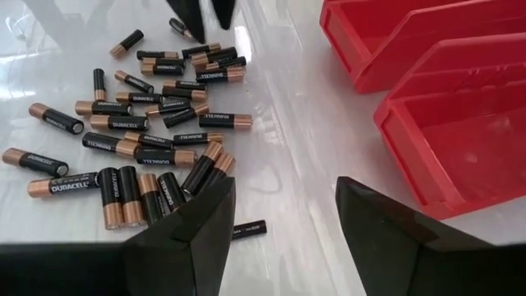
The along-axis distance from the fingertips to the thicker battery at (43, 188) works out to 3.3 in.
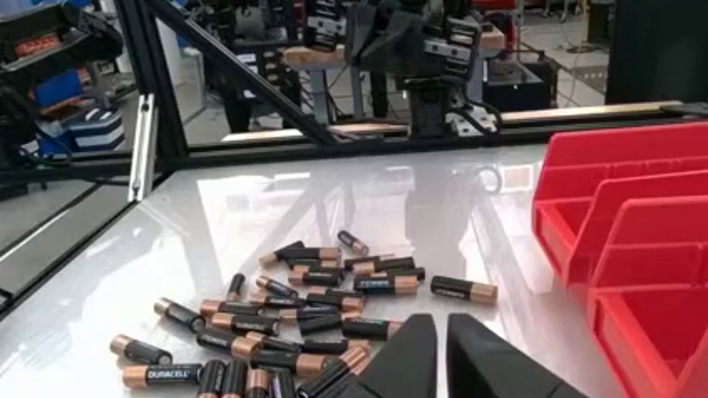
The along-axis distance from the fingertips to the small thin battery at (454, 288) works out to 10.5 in.
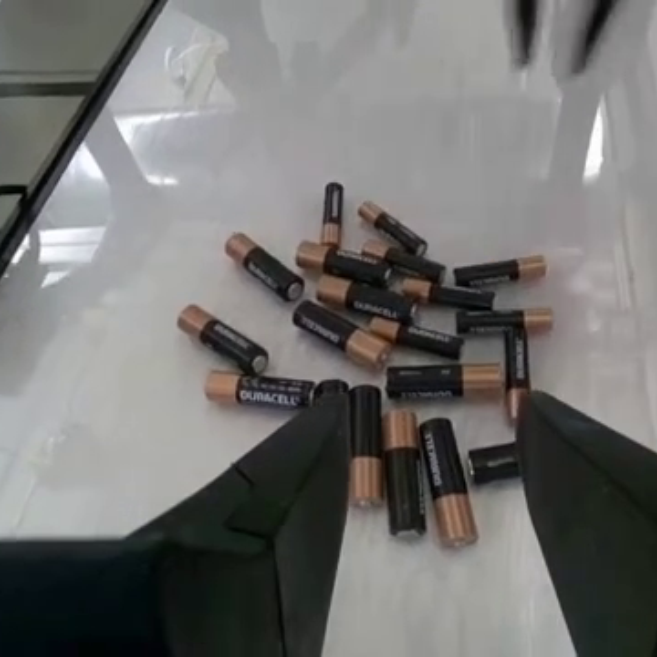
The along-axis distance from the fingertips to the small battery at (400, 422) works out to 4.5 in.
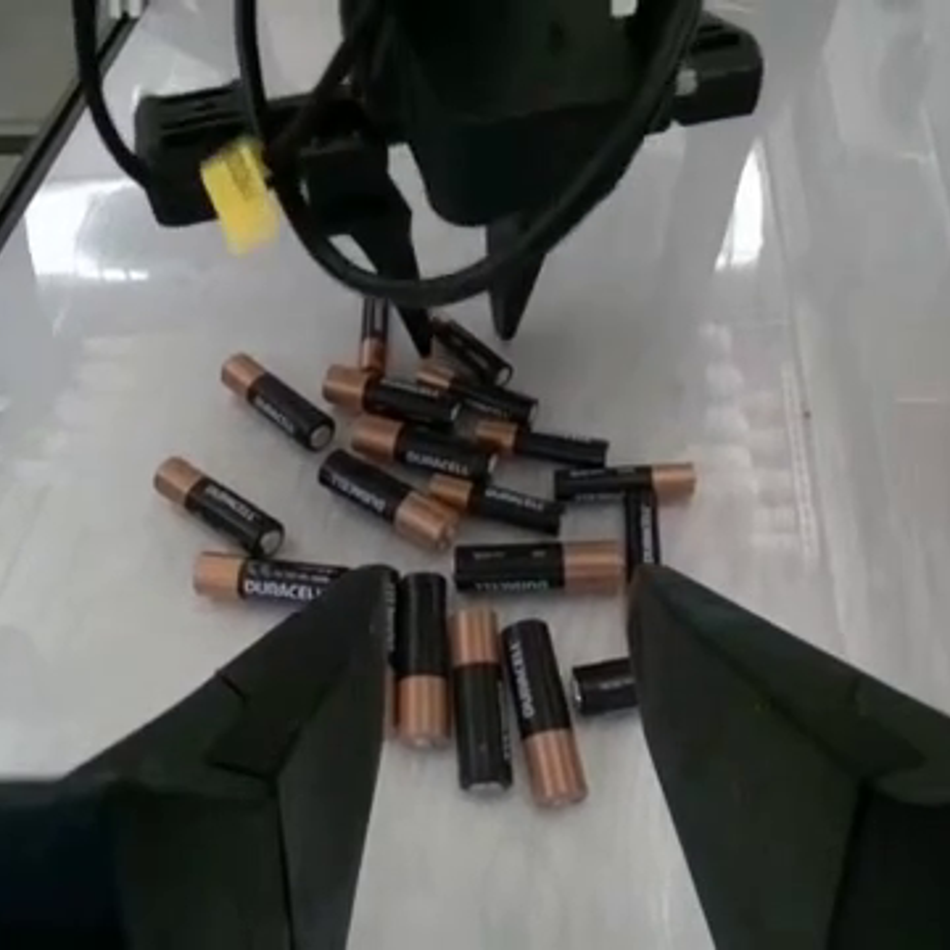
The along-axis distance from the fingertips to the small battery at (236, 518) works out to 6.0 in.
